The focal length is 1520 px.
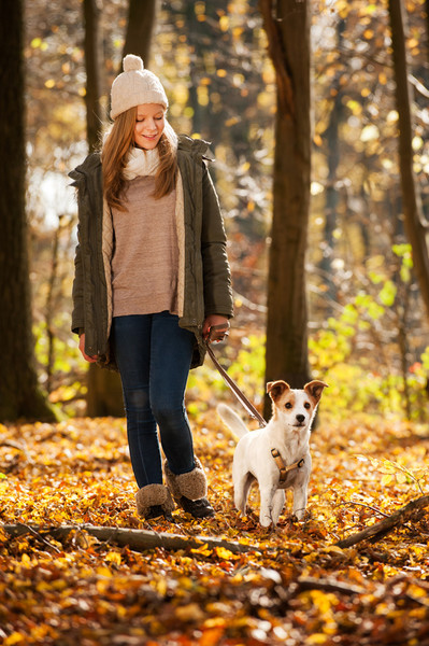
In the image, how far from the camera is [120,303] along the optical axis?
8.47 m

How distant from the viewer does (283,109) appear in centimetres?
1655

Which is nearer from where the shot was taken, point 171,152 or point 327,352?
point 171,152

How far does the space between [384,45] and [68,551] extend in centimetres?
1760

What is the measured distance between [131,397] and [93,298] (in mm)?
604

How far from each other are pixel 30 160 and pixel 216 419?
7.52 metres

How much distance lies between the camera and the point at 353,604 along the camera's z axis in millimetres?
5363

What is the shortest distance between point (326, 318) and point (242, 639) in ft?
142

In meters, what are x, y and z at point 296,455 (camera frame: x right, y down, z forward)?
(0.48, 0.78, 8.91)

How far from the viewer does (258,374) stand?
26734 millimetres

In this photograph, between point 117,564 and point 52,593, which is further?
point 117,564

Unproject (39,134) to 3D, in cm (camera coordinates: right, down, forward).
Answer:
(-409, -440, 3550)

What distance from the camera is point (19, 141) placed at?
1867 cm

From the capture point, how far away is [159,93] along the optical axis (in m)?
8.30

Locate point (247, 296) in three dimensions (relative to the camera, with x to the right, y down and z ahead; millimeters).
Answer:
(922, -729, 42125)

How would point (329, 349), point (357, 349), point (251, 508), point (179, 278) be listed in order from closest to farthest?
point (179, 278)
point (251, 508)
point (329, 349)
point (357, 349)

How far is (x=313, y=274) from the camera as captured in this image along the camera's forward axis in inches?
1617

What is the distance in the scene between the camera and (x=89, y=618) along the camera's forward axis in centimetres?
504

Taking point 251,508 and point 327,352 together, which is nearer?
point 251,508

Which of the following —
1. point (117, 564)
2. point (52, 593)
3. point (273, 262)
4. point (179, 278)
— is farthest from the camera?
point (273, 262)

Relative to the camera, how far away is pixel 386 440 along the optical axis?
19312 mm

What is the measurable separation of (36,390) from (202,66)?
62.5 feet

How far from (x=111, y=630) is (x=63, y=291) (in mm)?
24889
